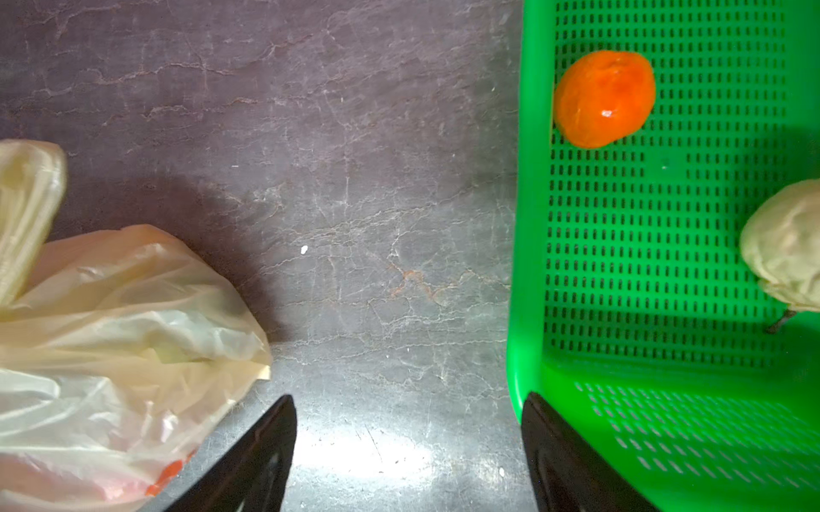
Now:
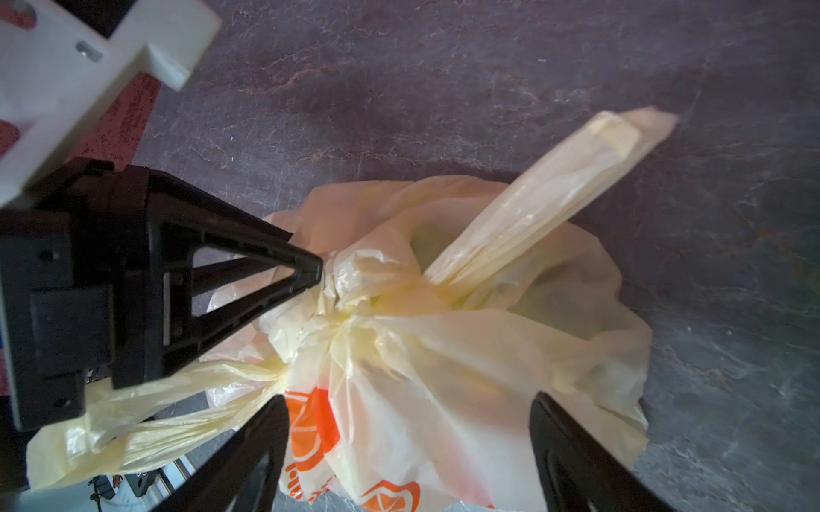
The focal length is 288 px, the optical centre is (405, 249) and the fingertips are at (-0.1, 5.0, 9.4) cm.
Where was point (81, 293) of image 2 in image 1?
out of view
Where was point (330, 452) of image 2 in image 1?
out of view
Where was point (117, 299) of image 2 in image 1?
out of view
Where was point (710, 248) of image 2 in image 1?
[383, 293]
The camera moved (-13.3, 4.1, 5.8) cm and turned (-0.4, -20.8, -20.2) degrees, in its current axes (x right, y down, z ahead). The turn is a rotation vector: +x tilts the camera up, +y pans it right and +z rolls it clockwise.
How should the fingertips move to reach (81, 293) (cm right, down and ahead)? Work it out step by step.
Same point in image 1: out of view, so can't triangulate
Estimated depth ≈ 9.4 cm
Right of the camera = (x - centre x) · depth / focal length = (81 - 405) · 9.4 / 288 = -10.6 cm
Down from the camera = (y - centre y) · depth / focal length = (293 - 249) · 9.4 / 288 = 1.4 cm
Offset = (right, down, depth) - fingertips = (-10.6, 1.4, 9.4) - (-0.1, 5.0, 9.4) = (-10.5, -3.6, 0.0) cm
Between the fingers? no
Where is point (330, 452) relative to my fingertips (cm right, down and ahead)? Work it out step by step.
Same point in image 1: out of view, so can't triangulate
Estimated depth ≈ 13.4 cm
Right of the camera ≈ -3.5 cm
Down from the camera ≈ 8.9 cm
Offset = (right, down, depth) - fingertips = (-3.5, 8.9, 13.4) - (-0.1, 5.0, 9.4) = (-3.4, 3.9, 4.0) cm
Between the fingers? no
